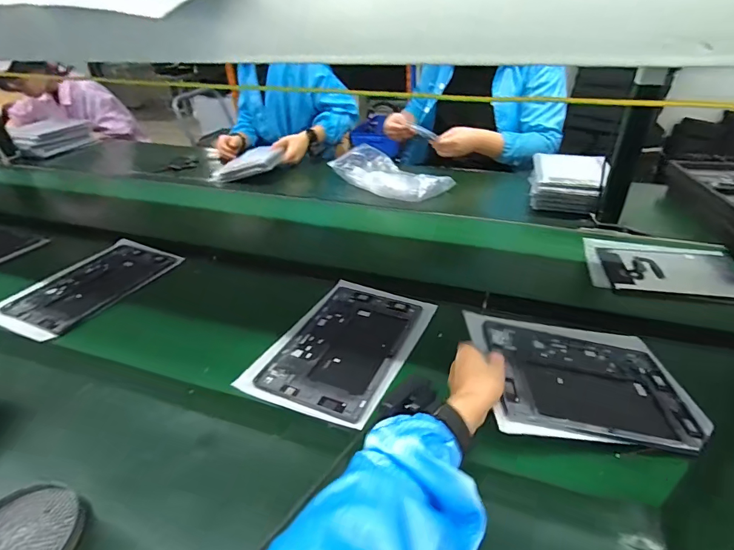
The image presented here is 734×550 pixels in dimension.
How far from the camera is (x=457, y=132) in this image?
129.1 cm

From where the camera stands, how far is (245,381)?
1.965 ft

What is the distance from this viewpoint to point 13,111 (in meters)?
2.048

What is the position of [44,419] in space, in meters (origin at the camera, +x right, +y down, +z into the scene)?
(-0.459, 0.207, 0.613)

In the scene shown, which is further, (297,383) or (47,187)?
(47,187)

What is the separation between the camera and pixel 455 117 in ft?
5.317

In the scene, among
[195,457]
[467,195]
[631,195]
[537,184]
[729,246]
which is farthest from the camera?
[467,195]

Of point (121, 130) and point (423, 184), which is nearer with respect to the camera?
point (423, 184)

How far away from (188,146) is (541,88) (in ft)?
5.999

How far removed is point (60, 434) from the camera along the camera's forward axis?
595mm

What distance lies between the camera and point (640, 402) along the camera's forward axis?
511 millimetres

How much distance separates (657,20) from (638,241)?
80.1 cm

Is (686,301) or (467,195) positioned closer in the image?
(686,301)

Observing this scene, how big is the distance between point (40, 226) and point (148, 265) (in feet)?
1.764

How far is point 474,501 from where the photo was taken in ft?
1.152

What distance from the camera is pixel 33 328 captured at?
0.758 m

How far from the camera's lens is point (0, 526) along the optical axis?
446 millimetres

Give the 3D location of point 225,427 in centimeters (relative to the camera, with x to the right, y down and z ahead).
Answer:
(-17.5, 19.0, 52.5)

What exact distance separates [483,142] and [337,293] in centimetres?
84.5

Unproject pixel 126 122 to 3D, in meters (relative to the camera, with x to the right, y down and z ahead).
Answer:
(-1.158, -0.741, 2.059)

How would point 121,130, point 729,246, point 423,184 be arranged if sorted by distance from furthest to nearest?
point 121,130, point 423,184, point 729,246

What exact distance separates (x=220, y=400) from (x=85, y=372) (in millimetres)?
237

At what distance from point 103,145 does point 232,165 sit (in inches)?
35.24
